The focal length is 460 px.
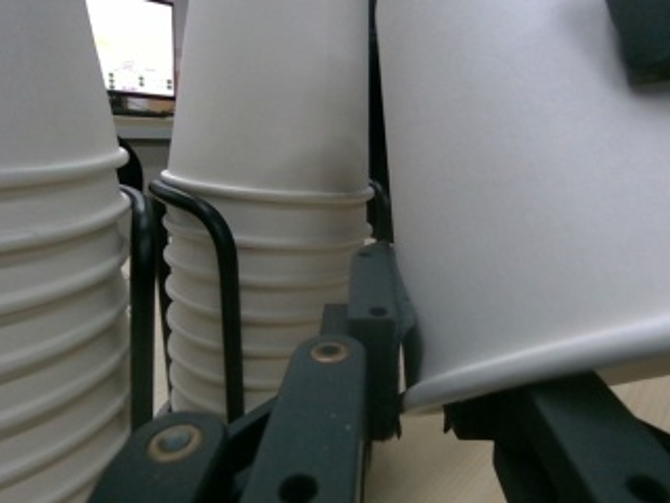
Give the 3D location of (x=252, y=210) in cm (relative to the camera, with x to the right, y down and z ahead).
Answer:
(-2.8, -1.4, 16.0)

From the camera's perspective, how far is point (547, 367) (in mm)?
60

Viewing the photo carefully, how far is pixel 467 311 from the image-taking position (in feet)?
0.24

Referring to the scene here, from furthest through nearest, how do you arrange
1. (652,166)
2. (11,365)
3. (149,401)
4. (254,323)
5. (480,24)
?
(254,323) > (149,401) > (11,365) > (480,24) > (652,166)

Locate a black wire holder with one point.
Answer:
(227, 260)

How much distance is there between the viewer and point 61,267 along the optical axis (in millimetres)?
119

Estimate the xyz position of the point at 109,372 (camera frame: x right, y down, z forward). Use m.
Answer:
(-0.066, 0.036, 0.138)

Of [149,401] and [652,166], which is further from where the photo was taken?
[149,401]

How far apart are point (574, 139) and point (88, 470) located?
0.15 meters

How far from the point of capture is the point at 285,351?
17.2 centimetres

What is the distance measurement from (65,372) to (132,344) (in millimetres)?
19

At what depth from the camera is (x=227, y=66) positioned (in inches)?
6.15

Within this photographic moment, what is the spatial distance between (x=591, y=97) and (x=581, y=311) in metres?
0.03

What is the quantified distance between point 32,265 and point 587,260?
4.70 inches

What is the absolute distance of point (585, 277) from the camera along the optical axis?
2.37 inches

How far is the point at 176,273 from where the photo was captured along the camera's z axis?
17.8cm

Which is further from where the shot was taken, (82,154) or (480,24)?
(82,154)

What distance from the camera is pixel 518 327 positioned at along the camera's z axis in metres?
0.07
